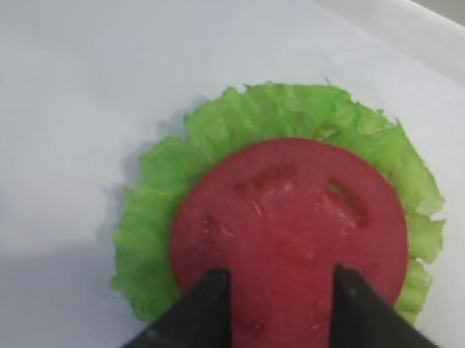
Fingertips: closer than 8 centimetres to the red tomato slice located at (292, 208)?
yes

